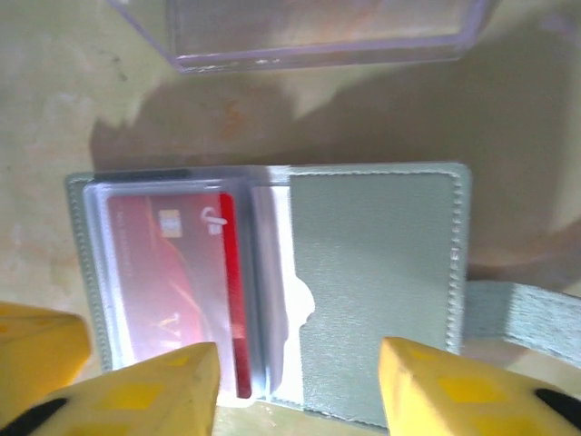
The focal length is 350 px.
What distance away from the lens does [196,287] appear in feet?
0.46

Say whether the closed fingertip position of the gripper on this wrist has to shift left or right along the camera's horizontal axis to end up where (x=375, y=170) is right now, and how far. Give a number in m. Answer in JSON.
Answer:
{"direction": "right", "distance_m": 0.025}

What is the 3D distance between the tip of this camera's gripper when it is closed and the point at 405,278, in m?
0.05

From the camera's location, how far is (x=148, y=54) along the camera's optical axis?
13.8 cm

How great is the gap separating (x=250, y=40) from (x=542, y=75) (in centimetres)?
9.6

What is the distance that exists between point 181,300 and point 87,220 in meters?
0.06

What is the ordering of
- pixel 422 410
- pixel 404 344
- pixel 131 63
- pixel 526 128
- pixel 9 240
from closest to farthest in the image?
pixel 422 410 → pixel 404 344 → pixel 526 128 → pixel 131 63 → pixel 9 240

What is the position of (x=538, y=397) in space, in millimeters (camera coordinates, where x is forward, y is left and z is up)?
(61, -43, -31)

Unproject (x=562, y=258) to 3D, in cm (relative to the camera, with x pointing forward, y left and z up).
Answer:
(11.8, -9.1, -1.3)

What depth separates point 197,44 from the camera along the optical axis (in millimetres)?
132

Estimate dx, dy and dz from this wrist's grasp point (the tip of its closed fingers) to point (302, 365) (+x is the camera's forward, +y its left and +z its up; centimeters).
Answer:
(5.0, -0.2, -2.3)

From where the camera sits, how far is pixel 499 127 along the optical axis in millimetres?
114

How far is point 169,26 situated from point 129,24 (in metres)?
0.02

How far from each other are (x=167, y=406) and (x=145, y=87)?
123 millimetres

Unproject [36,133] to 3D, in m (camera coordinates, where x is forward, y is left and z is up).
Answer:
(0.160, 0.117, 0.039)

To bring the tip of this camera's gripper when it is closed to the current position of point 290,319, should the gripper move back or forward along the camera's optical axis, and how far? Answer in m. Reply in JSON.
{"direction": "forward", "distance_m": 0.047}

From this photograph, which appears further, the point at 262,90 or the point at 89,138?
the point at 89,138

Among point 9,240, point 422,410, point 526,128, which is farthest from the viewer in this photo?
point 9,240

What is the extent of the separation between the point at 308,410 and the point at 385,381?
7.4 centimetres

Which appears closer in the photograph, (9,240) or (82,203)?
(82,203)

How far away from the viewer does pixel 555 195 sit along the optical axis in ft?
0.38

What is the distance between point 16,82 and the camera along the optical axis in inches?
6.15

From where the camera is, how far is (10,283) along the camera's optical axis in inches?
7.27

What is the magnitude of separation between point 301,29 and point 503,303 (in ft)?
0.39

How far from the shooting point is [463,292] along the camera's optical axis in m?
0.12

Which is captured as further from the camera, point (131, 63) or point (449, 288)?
point (131, 63)

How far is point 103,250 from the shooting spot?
0.15 meters
